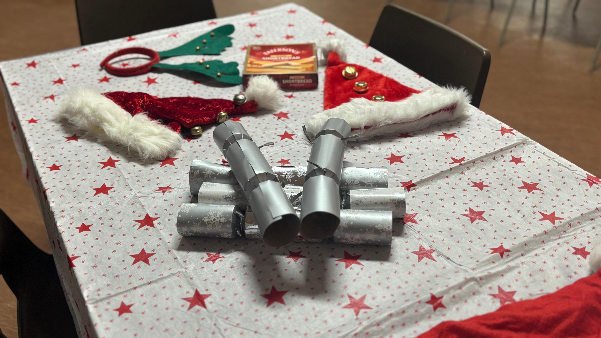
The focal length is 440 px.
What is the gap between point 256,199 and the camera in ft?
2.14

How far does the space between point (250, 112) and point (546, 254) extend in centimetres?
72

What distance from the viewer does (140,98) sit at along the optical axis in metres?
1.08

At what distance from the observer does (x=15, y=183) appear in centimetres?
202

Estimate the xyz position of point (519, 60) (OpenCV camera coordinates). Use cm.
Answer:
(147, -73, 296)

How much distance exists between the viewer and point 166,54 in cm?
136

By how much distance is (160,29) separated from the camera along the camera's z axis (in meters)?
1.68

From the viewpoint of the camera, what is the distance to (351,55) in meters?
1.35

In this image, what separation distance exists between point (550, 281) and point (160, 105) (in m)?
0.88

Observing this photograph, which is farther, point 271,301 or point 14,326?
point 14,326

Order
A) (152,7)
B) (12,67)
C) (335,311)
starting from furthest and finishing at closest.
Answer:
(152,7) > (12,67) > (335,311)

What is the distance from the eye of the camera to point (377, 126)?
0.98 metres

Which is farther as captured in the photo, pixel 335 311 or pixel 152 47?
pixel 152 47

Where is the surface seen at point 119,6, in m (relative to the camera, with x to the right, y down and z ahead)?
(-0.68, -0.61, 1.66)

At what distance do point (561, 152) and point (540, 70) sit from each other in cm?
92

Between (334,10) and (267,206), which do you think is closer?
(267,206)

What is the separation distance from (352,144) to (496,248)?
0.39m

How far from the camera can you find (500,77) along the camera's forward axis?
276 centimetres

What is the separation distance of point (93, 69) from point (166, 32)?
0.30 m

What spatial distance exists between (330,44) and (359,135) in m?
0.44

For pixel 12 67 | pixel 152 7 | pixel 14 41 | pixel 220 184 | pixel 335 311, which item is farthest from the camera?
pixel 14 41

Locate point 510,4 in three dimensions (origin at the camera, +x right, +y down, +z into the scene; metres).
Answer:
(1.82, -1.43, 3.82)

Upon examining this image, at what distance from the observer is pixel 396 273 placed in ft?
2.22
